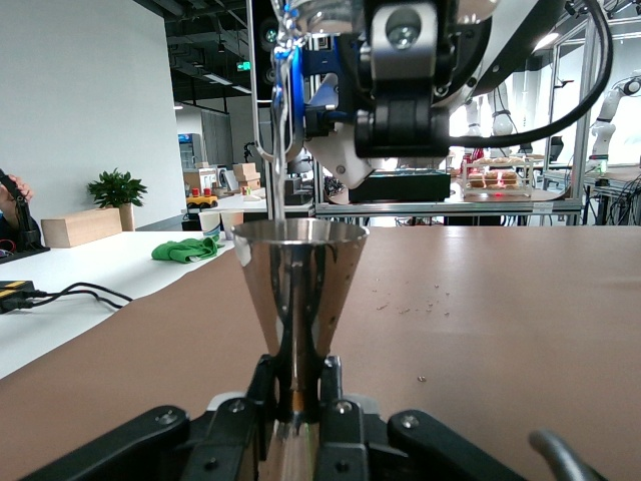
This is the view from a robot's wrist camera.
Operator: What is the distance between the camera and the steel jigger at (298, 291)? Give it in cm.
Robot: About 12.2cm
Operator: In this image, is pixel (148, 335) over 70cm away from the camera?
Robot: No
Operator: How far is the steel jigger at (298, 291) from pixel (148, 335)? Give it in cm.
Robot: About 50.1cm
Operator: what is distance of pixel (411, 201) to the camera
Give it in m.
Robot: About 1.880m
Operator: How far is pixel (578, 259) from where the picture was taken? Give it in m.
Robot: About 0.812m
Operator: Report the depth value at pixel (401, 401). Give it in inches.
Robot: About 14.8in
